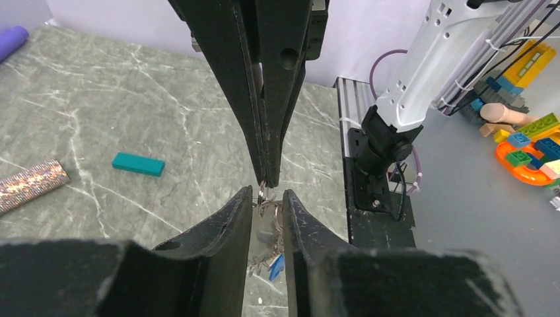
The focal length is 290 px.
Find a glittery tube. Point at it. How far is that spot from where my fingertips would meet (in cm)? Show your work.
Where the fingertips would meet: at (267, 193), depth ~ 14.9 cm
Glittery tube: at (41, 178), depth ~ 39.1 cm
Forward = object depth - fingertip depth = 39.1 - 14.9 = 24.2 cm
Right of the fingertips ~ -32.3 cm
Down from the fingertips ~ 0.8 cm
Total distance = sqrt(forward**2 + right**2 + down**2) = sqrt(24.2**2 + (-32.3)**2 + 0.8**2) = 40.4 cm
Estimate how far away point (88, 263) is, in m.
0.03
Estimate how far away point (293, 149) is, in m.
0.56
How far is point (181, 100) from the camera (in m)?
0.58
